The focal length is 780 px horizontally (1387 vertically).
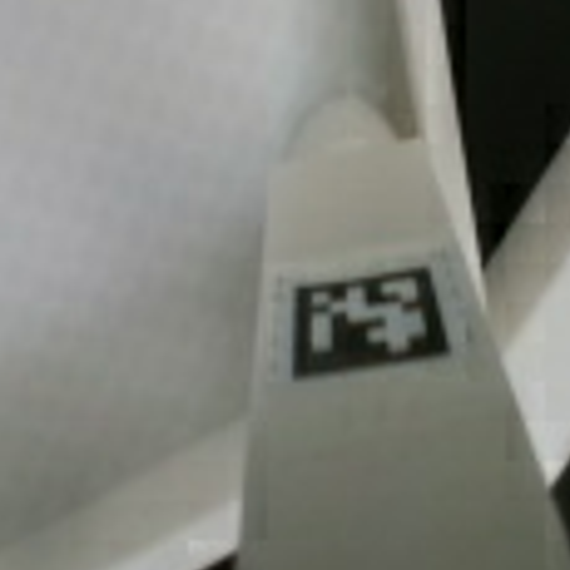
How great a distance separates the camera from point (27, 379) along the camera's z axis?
198 millimetres

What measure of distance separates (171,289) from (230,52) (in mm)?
36

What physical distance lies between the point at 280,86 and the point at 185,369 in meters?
0.046

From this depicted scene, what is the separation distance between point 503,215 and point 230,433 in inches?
2.86

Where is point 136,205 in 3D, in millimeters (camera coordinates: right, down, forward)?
(-35, -10, 188)

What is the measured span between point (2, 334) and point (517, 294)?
0.122m

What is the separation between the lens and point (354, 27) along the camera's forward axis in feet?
0.579

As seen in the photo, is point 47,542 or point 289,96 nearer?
point 289,96

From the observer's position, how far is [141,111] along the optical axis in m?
0.184

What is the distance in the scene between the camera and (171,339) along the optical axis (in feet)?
0.634

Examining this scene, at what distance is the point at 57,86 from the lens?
0.184 m

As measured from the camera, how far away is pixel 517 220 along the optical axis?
181mm

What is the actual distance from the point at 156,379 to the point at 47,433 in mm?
29

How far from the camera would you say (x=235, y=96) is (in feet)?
0.595

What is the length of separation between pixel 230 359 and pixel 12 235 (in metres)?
0.053

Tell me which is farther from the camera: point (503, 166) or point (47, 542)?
point (47, 542)

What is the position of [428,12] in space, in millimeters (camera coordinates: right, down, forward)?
(28, -30, 153)

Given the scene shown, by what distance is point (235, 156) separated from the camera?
0.184 m

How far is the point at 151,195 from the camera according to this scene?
0.187 m

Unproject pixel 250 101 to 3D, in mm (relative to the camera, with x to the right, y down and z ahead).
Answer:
(-8, -24, 181)
